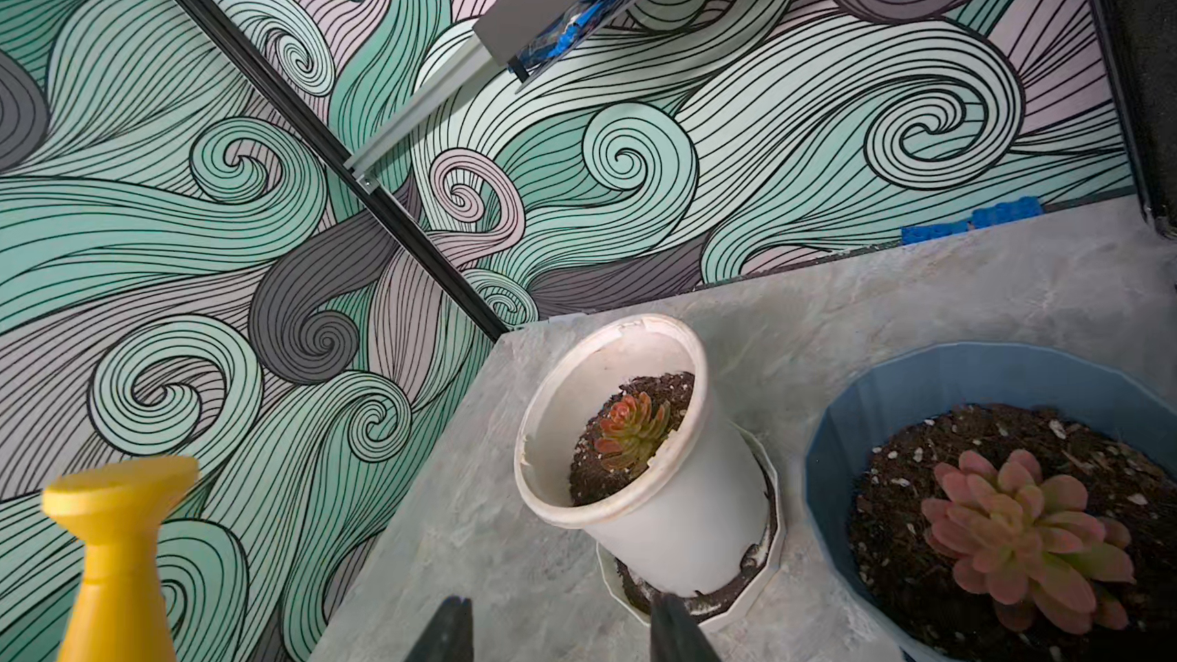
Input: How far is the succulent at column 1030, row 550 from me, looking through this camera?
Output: I'd estimate 18.9 centimetres.
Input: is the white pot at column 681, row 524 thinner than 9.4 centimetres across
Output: nope
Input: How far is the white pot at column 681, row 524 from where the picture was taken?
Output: It's roughly 30.0 centimetres from the lens.
